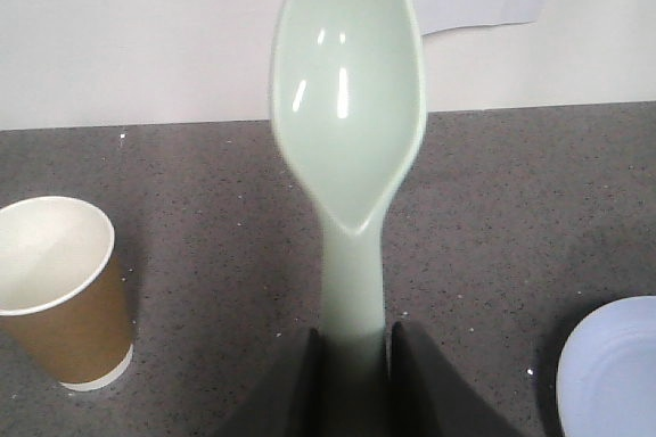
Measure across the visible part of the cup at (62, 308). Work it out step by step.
True span ≈ 14.6 cm
Opposite edges: (42, 197), (77, 391)
Apparent span = √((77 − 42)² + (391 − 197)²) = 197 px
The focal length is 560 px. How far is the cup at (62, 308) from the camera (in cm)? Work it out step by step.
Distance from the camera = focal length × true span / apparent span = 560 × 14.6 / 197 = 41.5 cm
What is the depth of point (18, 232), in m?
0.370
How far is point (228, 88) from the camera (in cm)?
61.3
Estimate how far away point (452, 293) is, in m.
0.505
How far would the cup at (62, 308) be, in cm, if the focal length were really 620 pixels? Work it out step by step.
Distance from the camera = focal length × true span / apparent span = 620 × 14.6 / 197 = 45.9 cm
